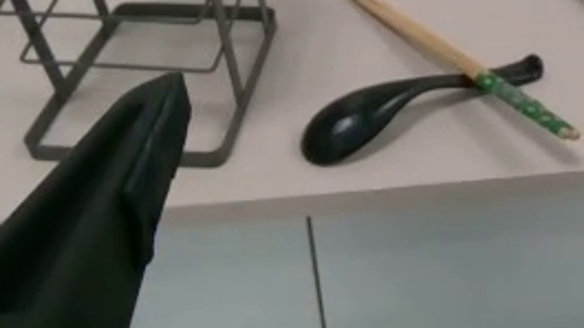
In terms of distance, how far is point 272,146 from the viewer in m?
0.423

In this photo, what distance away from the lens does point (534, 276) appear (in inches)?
18.34

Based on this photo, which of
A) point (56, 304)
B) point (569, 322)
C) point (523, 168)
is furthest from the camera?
point (569, 322)

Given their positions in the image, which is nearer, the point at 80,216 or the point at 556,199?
the point at 80,216

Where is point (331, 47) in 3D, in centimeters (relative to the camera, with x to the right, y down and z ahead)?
(2.8, -8.0, 49.1)

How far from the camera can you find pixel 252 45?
0.492 m

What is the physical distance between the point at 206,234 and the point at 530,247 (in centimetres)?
20.0

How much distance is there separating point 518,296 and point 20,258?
43.9 cm

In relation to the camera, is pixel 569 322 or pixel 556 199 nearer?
pixel 556 199

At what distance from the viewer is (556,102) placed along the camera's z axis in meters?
0.426

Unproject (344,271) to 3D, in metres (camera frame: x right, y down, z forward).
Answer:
(0.035, 0.068, 0.457)

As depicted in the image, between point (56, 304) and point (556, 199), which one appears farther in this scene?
point (556, 199)

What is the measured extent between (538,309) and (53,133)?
0.338m

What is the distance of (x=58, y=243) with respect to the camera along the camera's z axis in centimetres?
9.8

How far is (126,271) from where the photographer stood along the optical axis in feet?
0.351

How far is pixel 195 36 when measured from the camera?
512 mm

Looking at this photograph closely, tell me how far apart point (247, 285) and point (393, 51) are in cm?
17.9

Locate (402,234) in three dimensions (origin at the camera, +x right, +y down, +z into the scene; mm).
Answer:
(67, 42, 430)

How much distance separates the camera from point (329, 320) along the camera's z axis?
495mm

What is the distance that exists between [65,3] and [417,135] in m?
0.300

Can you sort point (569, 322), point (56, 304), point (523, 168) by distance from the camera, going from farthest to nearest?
point (569, 322) → point (523, 168) → point (56, 304)

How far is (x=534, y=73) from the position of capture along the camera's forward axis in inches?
17.31

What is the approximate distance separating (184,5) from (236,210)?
20.2cm
